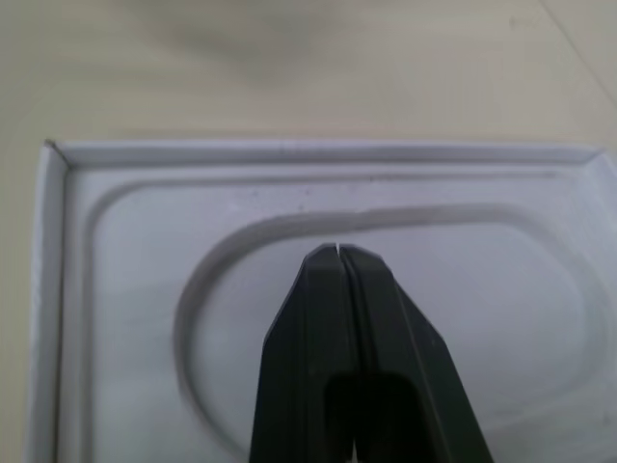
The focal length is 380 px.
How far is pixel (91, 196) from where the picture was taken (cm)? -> 9.6 cm
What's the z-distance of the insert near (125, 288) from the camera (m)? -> 0.089 m
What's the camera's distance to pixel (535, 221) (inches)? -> 5.3 in
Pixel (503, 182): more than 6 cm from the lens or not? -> yes
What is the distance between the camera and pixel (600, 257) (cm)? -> 13.7 cm
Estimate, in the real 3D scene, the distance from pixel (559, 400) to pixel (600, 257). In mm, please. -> 60 mm
